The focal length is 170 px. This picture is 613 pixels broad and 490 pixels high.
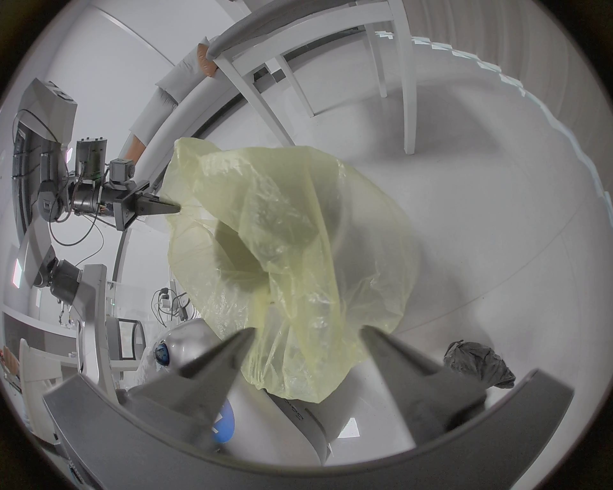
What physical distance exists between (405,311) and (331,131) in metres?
0.636

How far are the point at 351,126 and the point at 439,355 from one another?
730 millimetres

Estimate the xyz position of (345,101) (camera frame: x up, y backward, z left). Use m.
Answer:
(0.646, -0.586, -0.182)

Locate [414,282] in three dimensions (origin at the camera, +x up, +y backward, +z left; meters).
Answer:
(-0.079, -0.312, -0.234)

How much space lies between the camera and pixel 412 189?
0.368 m

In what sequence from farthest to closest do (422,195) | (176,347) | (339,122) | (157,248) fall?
(157,248)
(339,122)
(422,195)
(176,347)

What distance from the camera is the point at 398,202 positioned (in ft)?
1.234

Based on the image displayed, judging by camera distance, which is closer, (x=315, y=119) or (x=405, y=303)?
(x=405, y=303)

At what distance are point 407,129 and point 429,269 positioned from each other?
0.347 metres

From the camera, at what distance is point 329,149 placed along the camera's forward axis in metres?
0.530

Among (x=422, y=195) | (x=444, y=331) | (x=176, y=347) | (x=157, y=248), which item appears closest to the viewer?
(x=176, y=347)

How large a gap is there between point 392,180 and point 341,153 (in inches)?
7.89

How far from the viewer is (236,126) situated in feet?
3.358

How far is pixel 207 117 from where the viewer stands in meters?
1.130

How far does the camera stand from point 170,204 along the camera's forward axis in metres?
0.214

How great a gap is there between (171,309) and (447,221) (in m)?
1.105

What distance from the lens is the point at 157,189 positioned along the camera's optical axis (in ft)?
5.465

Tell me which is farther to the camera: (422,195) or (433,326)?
(422,195)

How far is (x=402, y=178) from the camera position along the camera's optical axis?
0.386 m

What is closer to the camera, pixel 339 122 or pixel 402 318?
pixel 402 318

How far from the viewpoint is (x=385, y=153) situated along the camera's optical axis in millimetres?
428

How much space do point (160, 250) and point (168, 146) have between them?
1.097m

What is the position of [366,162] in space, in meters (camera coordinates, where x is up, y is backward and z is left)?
(0.251, -0.449, -0.182)
